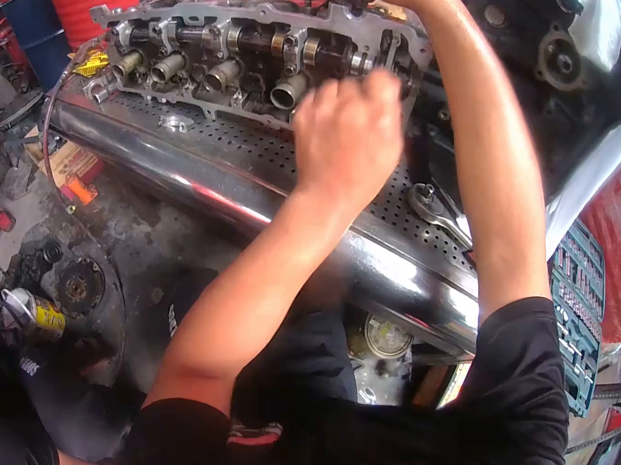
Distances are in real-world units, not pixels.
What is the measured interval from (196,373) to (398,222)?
11.53 inches

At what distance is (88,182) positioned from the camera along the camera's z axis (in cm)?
93.9

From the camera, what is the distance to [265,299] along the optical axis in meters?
0.242

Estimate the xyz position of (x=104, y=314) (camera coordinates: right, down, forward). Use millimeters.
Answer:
(-680, 288, 743)

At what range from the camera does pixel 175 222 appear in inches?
38.16

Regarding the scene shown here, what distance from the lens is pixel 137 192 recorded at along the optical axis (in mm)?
777

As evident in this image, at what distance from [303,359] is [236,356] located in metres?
0.340

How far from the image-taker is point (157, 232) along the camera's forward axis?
0.938m

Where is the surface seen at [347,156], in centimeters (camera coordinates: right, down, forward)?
(2.8, -5.5, 20.4)

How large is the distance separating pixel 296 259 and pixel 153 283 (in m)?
0.806

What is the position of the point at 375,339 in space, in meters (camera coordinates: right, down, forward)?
(0.186, 0.287, 0.723)

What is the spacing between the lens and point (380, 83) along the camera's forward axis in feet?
0.637

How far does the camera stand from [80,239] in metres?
0.847

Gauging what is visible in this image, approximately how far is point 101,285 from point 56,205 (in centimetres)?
53.2

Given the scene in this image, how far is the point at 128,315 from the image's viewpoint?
77.5cm

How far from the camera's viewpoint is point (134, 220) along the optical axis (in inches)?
36.48
